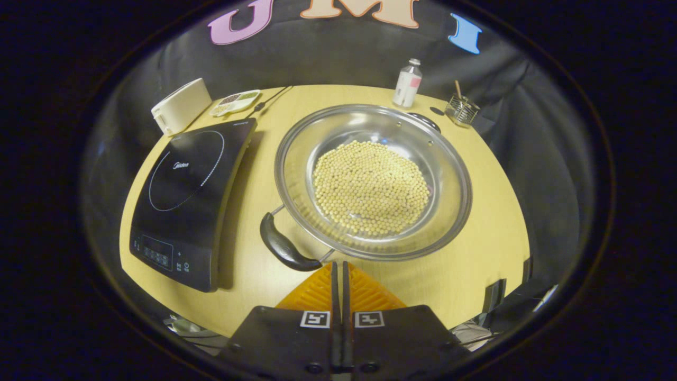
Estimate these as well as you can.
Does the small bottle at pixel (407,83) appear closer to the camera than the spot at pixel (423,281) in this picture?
no
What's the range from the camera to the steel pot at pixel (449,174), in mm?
220 mm
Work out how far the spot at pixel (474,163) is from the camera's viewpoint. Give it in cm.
33.3 cm
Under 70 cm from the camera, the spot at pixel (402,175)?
yes
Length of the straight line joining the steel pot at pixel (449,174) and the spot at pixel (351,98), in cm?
40.1 cm
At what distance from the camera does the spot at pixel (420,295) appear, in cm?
18.4 cm
